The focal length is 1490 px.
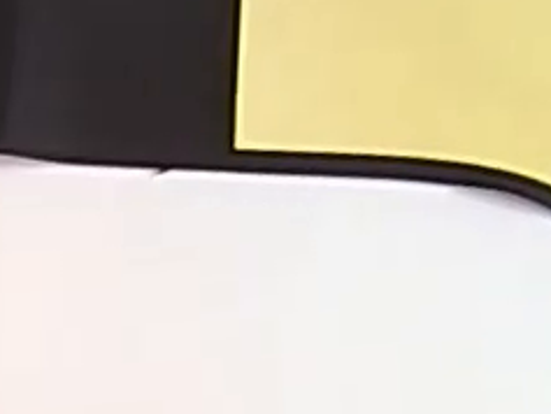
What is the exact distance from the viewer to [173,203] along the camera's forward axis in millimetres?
318

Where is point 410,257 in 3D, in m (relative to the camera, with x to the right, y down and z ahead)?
(0.029, 0.011, 0.318)

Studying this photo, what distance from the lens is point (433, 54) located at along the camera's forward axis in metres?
0.328

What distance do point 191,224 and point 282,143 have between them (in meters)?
0.026

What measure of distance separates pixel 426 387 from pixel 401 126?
56 mm

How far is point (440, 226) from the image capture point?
31.9 centimetres

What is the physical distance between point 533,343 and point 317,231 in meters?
0.051

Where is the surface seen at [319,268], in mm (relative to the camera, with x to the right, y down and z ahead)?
(9, 13, 317)

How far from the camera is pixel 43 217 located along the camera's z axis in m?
0.316

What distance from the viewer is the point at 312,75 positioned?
12.80 inches

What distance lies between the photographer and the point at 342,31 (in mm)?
329

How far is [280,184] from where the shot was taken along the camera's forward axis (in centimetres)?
32.0

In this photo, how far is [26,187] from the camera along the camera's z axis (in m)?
0.316

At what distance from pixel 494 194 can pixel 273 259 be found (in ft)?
0.161

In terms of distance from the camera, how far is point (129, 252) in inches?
12.45

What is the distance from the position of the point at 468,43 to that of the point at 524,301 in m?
0.058

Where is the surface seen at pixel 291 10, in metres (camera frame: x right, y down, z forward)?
(0.004, -0.044, 0.332)
